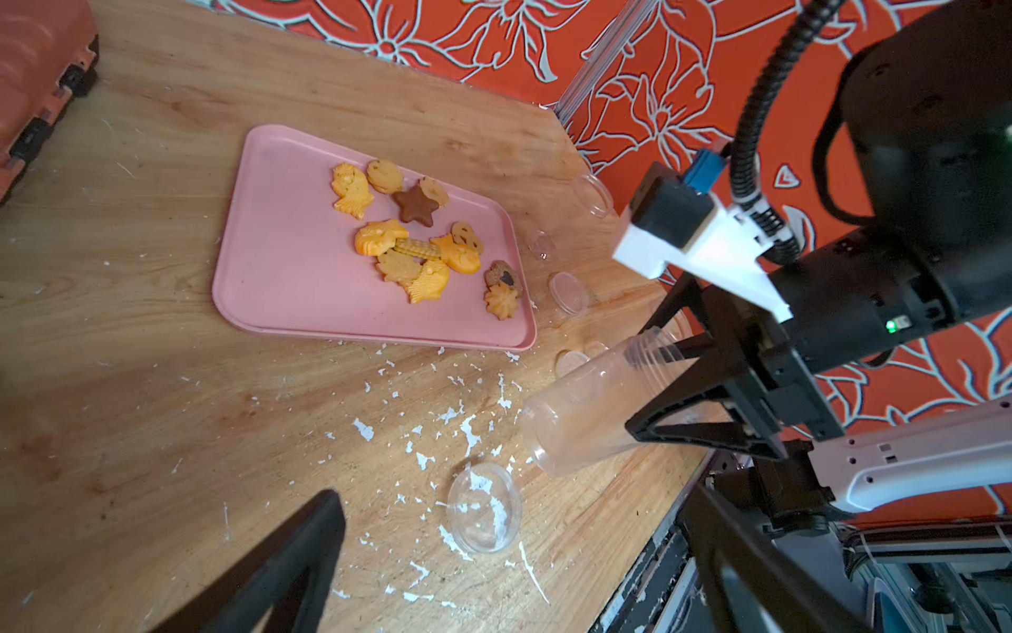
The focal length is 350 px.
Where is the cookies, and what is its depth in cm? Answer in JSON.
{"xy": [405, 241], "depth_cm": 37.5}
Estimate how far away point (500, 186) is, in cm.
56.6
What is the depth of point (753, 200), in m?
0.164
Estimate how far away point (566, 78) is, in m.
0.843
